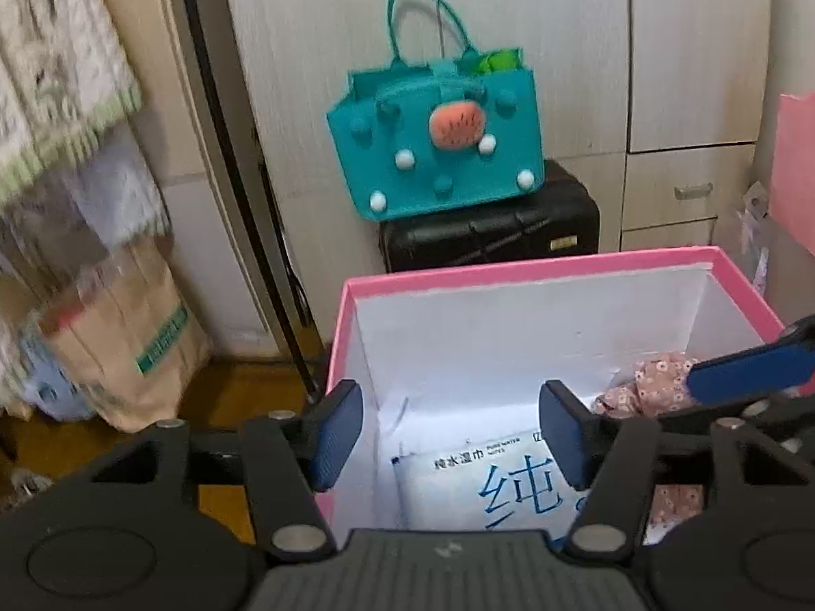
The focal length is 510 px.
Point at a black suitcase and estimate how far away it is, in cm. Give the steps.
Pixel: (493, 232)
Opposite edges: (379, 224), (596, 204)
Size in pixels = √((596 − 379)² + (224 − 204)²) = 218 px
Physical size ≈ 35.5 cm
Depth = focal length × physical size / size in pixels = 510 × 35.5 / 218 = 83.1 cm
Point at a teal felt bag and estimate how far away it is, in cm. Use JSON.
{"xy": [439, 144], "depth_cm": 69.6}
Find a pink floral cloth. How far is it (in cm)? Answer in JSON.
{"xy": [651, 386], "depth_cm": 26.1}
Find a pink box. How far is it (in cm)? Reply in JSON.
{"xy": [528, 270], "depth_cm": 25.7}
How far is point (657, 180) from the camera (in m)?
1.022
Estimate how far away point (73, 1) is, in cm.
62.7
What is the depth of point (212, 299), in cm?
121.0
